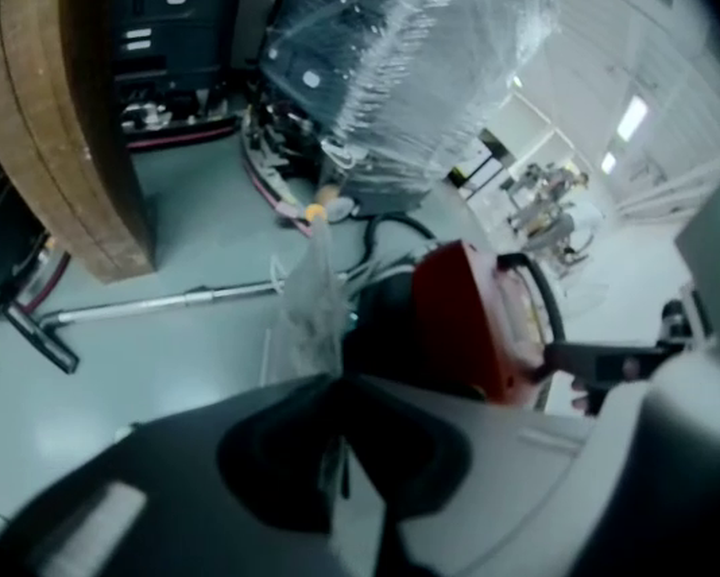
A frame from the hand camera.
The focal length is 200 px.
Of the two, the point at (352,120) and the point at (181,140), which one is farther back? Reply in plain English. That would be the point at (181,140).
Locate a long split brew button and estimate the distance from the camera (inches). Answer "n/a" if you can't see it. n/a
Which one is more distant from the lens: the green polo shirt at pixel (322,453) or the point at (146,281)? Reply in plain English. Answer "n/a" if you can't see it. n/a
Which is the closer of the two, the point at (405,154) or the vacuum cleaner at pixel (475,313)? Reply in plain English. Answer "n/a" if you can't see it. The vacuum cleaner at pixel (475,313) is the nearer one.
